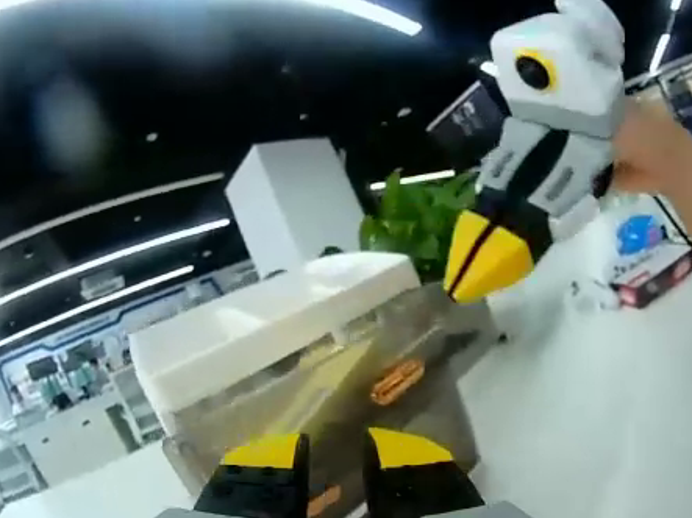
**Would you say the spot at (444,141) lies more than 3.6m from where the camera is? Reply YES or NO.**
NO.

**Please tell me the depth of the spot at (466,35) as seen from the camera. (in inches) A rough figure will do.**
About 112in.

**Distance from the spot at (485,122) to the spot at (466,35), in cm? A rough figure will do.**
About 221cm.

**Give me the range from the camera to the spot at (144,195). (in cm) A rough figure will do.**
About 307cm.

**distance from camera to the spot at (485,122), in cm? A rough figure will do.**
About 157cm.

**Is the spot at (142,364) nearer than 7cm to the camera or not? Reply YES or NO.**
NO.

